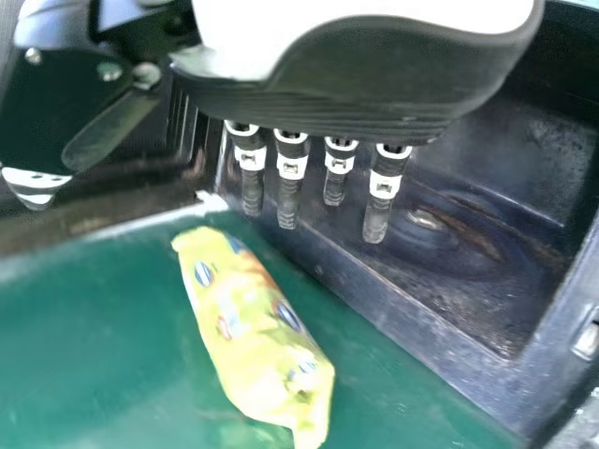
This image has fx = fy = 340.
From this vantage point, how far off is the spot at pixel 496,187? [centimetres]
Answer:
44.7 cm
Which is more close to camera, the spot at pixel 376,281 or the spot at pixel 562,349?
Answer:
the spot at pixel 562,349
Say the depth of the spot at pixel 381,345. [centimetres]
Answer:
22.3 cm
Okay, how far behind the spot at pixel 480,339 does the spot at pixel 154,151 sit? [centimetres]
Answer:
11.0 cm
